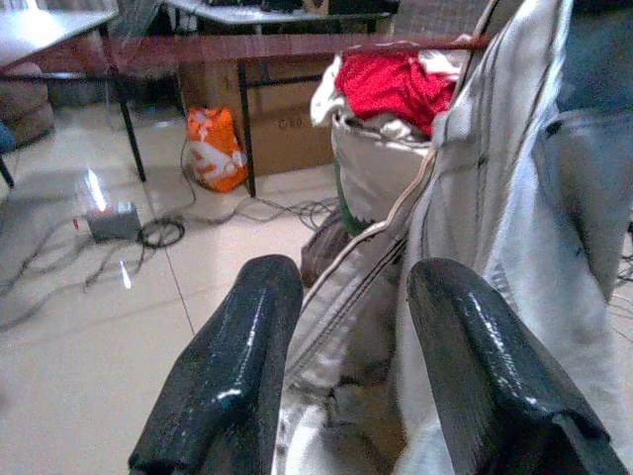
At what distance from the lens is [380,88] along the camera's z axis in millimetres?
589

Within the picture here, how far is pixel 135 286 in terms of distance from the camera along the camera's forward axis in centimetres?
121.7

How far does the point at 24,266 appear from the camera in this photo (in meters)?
1.253

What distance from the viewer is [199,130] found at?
149.6 cm

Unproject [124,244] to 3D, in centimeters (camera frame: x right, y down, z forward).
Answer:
(-66.2, 2.7, 136.8)

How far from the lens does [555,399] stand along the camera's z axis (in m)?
0.057

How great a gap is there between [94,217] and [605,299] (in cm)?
141.1

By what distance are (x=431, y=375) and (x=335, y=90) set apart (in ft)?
2.004

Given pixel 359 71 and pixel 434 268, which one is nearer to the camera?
pixel 434 268

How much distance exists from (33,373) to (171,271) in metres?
0.440

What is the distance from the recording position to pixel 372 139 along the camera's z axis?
1.930ft

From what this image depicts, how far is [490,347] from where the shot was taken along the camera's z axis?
0.211 feet

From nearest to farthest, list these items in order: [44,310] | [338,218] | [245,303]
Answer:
[245,303]
[338,218]
[44,310]

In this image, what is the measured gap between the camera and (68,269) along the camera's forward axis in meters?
1.257

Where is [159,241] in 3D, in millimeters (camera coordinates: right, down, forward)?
(-548, 17, 1388)

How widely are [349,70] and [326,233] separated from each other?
32.1cm

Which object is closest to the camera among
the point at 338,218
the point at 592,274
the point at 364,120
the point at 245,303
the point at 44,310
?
the point at 245,303

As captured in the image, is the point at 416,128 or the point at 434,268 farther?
the point at 416,128

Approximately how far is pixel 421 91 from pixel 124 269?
3.538ft

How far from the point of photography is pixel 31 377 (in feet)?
3.135

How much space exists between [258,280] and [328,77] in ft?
2.134

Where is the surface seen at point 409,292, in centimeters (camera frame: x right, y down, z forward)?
(2.4, 1.4, 10.3)

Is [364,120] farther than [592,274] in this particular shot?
Yes
